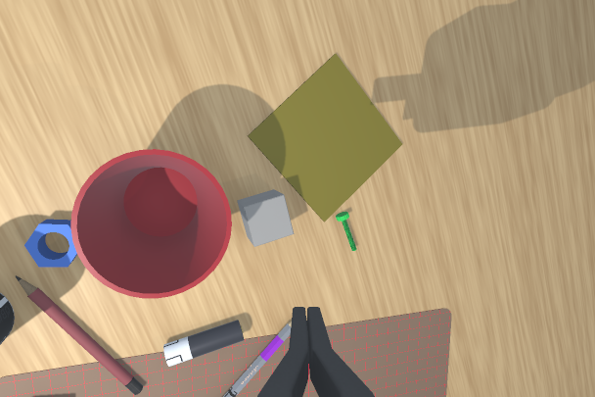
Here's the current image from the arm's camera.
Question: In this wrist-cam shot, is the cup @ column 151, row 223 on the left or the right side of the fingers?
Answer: Left.

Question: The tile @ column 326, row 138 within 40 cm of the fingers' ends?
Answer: Yes.

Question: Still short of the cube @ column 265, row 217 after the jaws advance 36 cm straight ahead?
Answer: No.

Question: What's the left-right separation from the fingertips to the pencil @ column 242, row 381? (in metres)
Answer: 0.044 m left.

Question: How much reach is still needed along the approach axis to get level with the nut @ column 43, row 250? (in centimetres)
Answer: 13.0 cm.

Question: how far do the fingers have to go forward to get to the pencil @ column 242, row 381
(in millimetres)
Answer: 134 mm.

